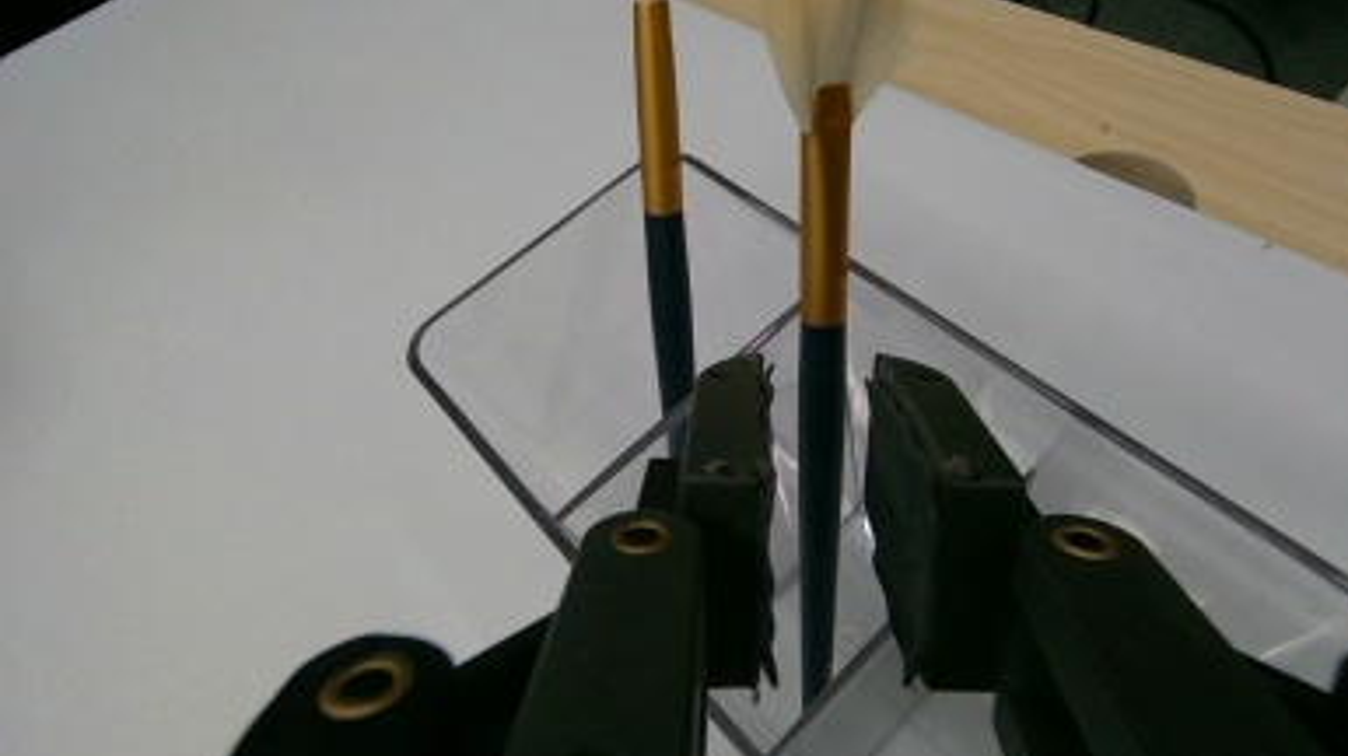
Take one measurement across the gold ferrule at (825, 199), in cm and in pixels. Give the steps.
True size ~ 2.8 cm
Opposite edges: (822, 324), (829, 86)
Size in the image = sqrt((829 - 822)**2 + (324 - 86)**2) = 238 px
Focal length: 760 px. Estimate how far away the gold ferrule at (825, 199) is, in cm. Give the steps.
Depth = focal length * true size / size in the image = 760 * 2.8 / 238 = 8.9 cm
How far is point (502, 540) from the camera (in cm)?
21.5
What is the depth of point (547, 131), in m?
0.320
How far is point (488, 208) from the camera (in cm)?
29.9
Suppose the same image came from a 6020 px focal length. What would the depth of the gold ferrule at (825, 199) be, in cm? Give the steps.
Depth = focal length * true size / size in the image = 6020 * 2.8 / 238 = 70.8 cm
